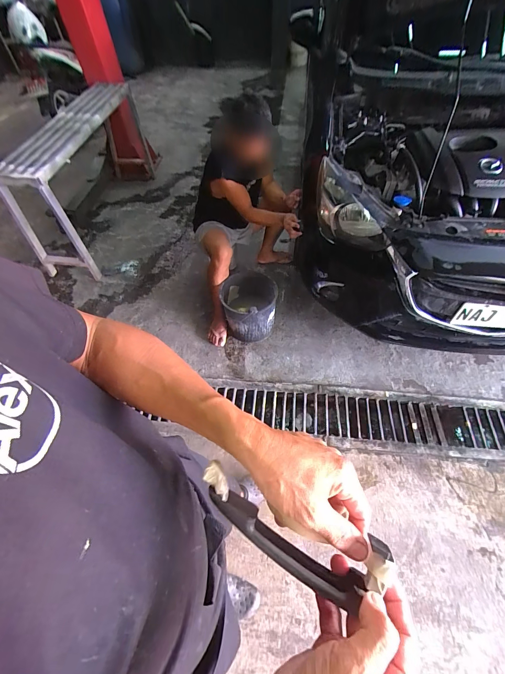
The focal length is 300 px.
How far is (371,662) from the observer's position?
200mm

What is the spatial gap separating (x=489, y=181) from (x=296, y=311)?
1075mm

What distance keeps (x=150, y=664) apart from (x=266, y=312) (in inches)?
54.48

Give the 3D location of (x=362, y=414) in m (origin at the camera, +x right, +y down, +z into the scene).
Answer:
(0.571, 0.403, 1.562)

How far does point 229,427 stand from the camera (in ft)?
0.92

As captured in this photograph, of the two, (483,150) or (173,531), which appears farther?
(483,150)

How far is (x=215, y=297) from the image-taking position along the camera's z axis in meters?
1.72

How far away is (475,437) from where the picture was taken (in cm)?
160.8

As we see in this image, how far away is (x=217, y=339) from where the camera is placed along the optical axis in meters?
1.76

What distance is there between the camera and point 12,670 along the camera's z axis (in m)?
0.17

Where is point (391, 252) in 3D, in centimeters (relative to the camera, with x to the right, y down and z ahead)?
(56.6, -34.3, 123.2)

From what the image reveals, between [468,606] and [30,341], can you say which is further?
[468,606]

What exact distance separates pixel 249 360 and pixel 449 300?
0.98 m

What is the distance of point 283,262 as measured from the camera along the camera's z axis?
6.966 ft

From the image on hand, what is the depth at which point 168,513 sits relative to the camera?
0.30m

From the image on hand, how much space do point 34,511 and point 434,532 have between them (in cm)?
146.0

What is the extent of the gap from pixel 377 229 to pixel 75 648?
1.64 m

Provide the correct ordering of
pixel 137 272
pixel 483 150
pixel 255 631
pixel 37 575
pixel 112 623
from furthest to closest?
pixel 137 272, pixel 483 150, pixel 255 631, pixel 112 623, pixel 37 575

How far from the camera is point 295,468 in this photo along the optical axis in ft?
0.86

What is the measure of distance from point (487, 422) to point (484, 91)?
1.66m

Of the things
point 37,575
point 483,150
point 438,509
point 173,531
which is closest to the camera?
point 37,575

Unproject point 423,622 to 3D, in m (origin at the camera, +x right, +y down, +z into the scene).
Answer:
(0.579, 0.971, 1.025)

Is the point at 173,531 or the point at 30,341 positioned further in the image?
the point at 173,531
